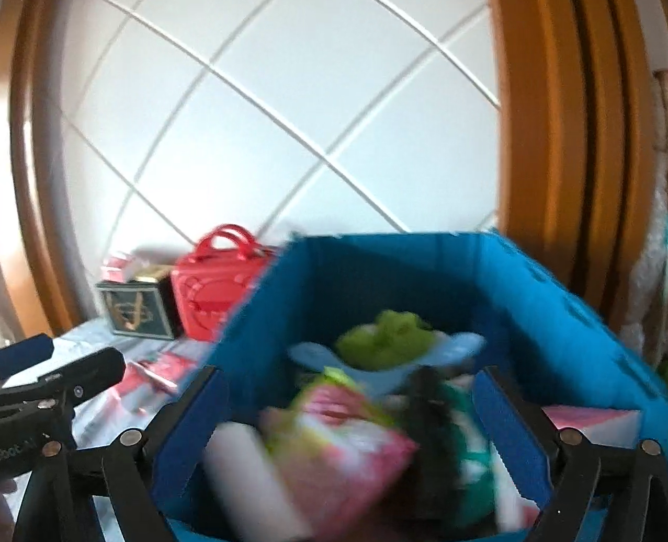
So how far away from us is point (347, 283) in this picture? 64.3 centimetres
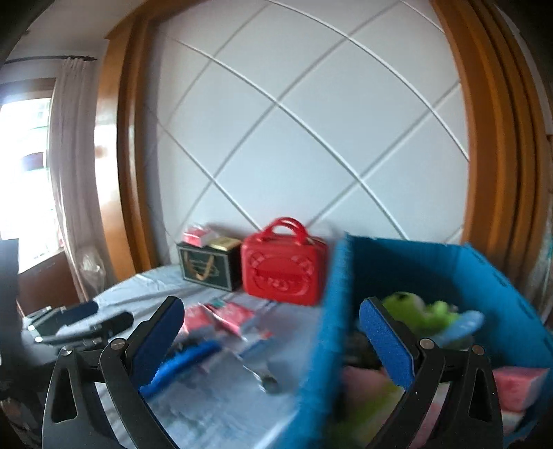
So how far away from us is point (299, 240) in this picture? 68.1 centimetres
